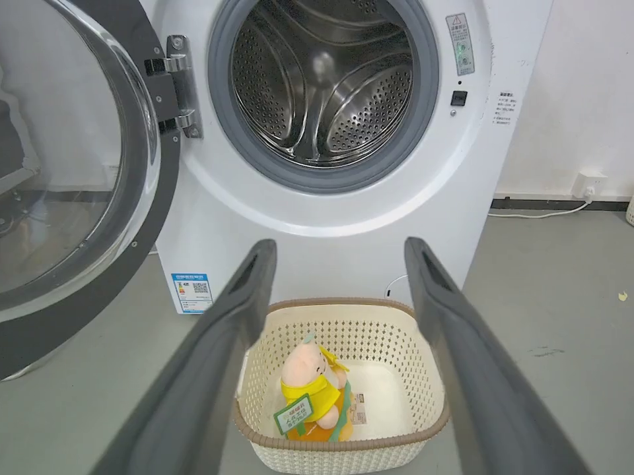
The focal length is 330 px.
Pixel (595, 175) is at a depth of 105.5 cm.
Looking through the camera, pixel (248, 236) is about 59.3 cm away.
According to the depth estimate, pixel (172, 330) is 71.8 cm from the camera.
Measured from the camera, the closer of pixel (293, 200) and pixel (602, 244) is pixel (293, 200).
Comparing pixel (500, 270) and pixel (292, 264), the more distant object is pixel (500, 270).
